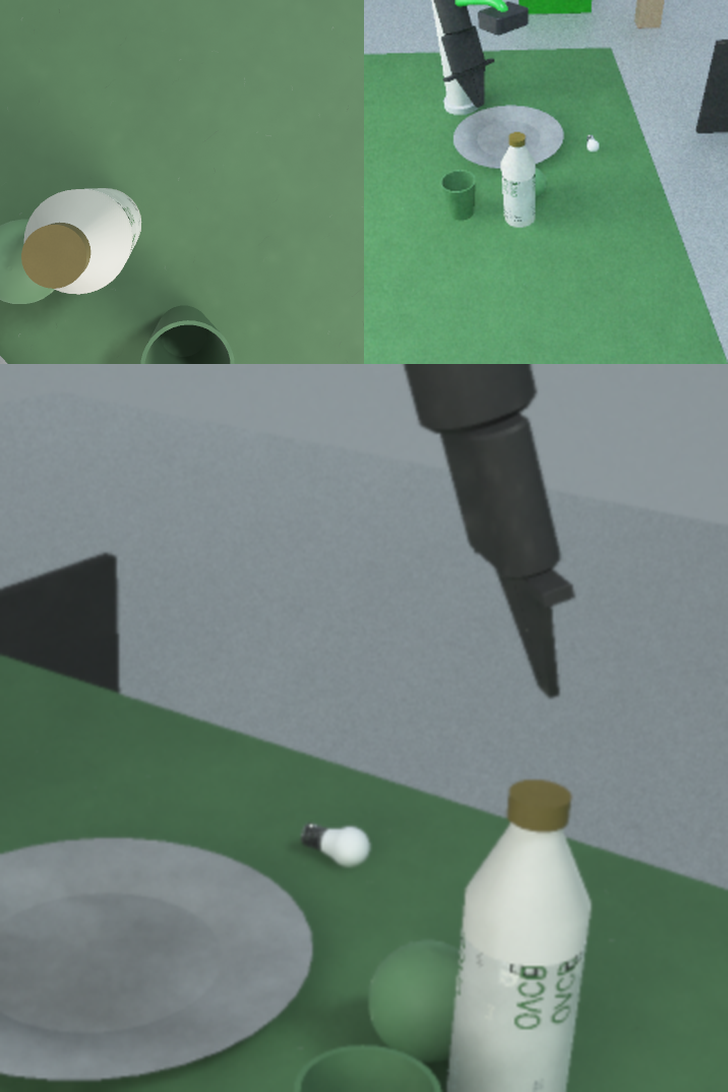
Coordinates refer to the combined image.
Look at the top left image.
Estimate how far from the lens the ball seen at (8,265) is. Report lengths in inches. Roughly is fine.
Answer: around 14 in
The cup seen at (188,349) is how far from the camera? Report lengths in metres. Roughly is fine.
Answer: around 0.41 m
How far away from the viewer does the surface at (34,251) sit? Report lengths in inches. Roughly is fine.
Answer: around 9 in
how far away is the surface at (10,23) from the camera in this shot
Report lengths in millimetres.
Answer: around 414 mm
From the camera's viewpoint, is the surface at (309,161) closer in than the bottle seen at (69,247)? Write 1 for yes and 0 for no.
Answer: 0
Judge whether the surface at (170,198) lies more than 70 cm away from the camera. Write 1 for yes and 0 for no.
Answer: 0
